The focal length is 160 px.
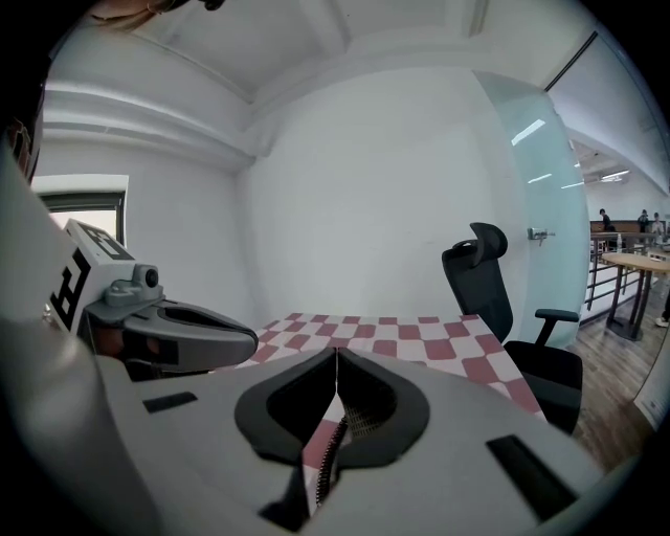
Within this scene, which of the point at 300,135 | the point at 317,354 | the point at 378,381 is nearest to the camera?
the point at 378,381

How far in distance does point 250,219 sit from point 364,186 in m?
1.093

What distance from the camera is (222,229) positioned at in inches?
50.12

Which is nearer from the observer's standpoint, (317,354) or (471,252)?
(317,354)

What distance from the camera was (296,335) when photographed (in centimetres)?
52.1

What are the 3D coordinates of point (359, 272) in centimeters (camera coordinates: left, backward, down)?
(-16.7, -113.5, 2.9)

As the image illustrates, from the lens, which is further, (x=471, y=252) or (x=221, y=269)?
(x=221, y=269)

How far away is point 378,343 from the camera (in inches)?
16.23

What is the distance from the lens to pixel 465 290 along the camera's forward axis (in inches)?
19.19

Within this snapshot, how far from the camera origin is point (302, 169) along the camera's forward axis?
3.705ft

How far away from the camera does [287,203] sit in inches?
48.31

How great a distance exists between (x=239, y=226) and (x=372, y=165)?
1.365 metres

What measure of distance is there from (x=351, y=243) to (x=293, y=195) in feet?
2.034

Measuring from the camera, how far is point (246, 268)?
1.514 m

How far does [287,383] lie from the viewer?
0.057 metres

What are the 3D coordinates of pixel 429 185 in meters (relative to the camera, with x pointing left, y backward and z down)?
(-0.606, -0.876, -0.541)

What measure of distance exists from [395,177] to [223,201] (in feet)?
4.994
